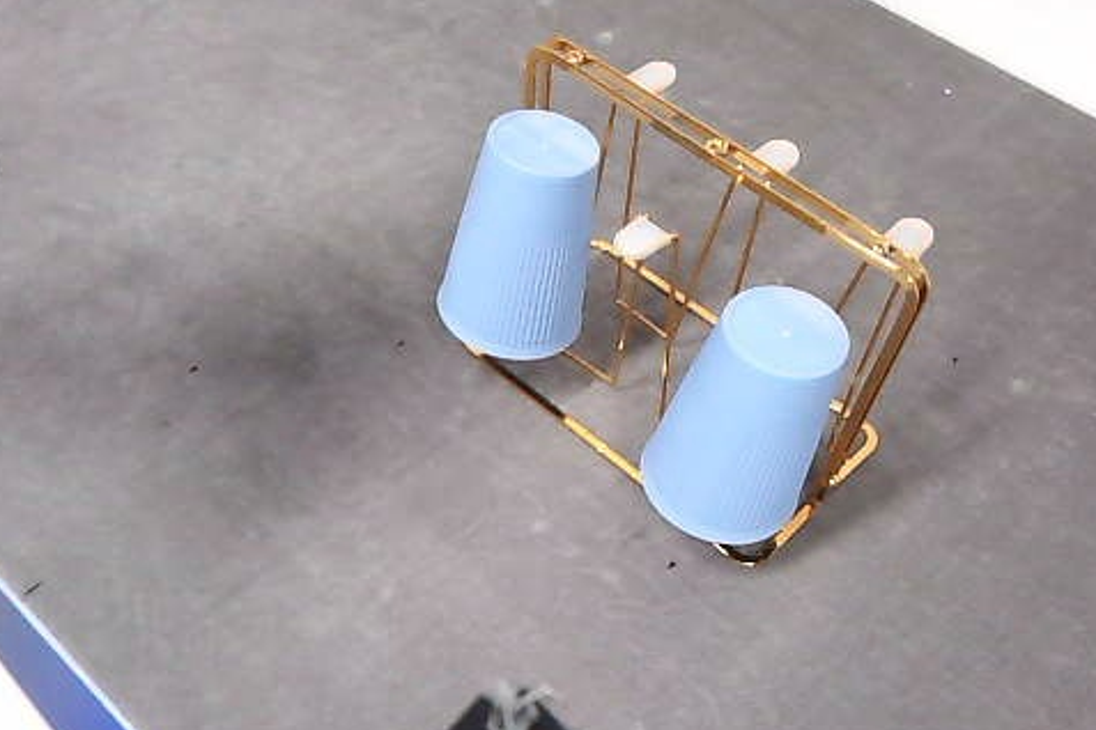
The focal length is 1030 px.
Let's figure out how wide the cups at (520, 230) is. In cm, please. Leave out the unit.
6.5
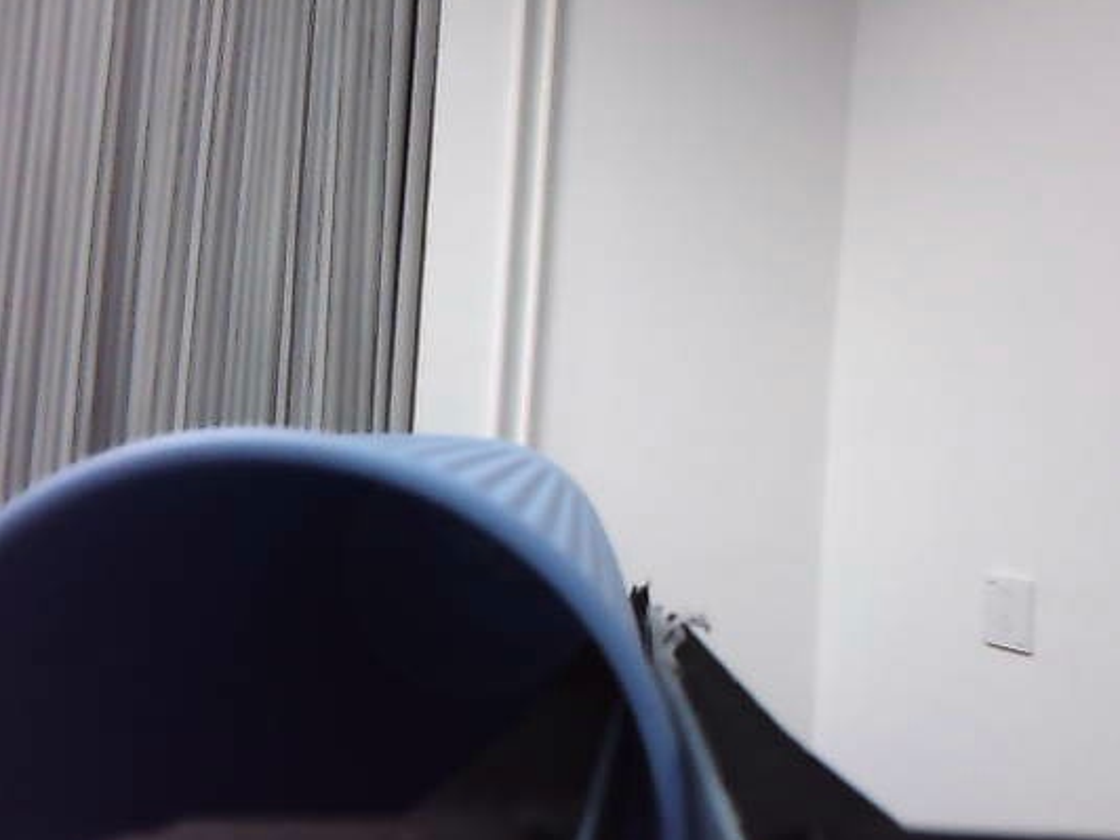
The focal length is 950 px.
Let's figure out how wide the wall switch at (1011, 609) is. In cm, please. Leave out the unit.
7.3
